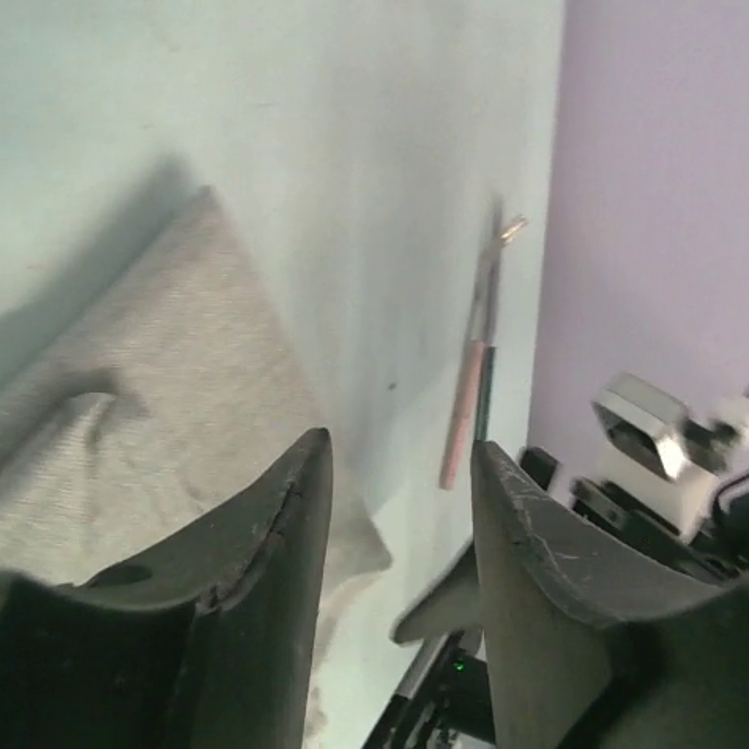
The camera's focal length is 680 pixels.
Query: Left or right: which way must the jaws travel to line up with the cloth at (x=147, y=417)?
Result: left
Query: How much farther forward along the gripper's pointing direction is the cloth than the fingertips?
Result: 0.039 m
